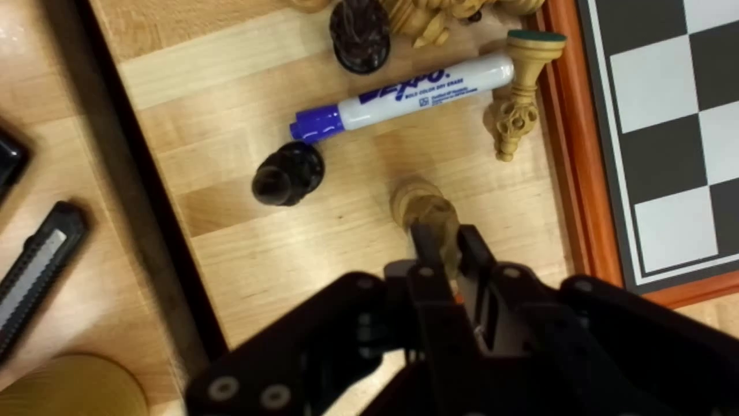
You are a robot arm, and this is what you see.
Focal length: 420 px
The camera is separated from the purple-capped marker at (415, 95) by 222 millimetres.
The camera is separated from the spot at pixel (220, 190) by 255 millimetres.
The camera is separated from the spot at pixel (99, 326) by 275 millimetres.
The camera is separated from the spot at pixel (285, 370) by 86 millimetres.
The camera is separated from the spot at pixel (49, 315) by 272 millimetres.
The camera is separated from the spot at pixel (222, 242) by 263 millimetres.
